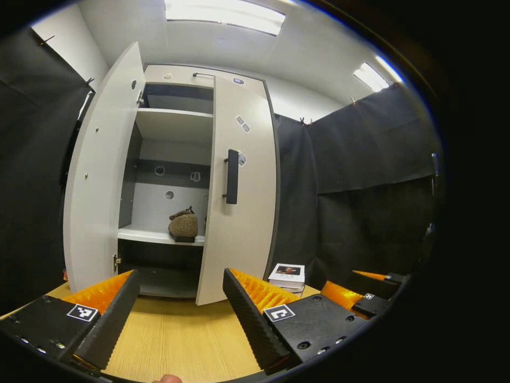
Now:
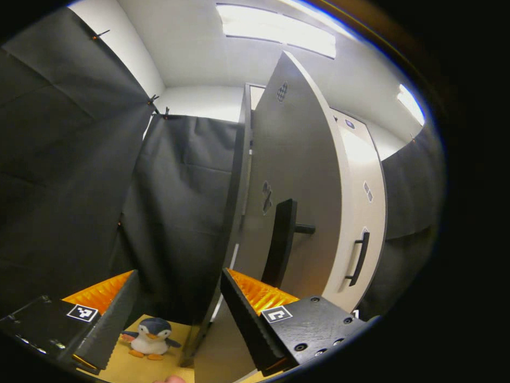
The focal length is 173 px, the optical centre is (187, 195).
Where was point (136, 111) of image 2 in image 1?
[73, 93]
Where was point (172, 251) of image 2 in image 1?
hidden
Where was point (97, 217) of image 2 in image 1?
[44, 180]
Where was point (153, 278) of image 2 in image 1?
hidden
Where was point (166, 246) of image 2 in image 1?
hidden
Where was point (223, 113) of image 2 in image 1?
hidden
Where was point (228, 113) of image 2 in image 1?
hidden
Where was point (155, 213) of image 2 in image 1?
hidden
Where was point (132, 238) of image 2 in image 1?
hidden
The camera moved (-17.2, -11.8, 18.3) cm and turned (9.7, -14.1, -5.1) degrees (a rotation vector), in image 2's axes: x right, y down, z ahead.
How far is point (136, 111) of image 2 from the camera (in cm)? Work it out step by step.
In image 1: (73, 93)
Lens distortion: too large to triangulate
Depth by eye ≈ 77.7 cm
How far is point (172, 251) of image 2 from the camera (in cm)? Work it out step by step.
In image 1: hidden, so can't triangulate
Depth by eye ≈ 76.7 cm
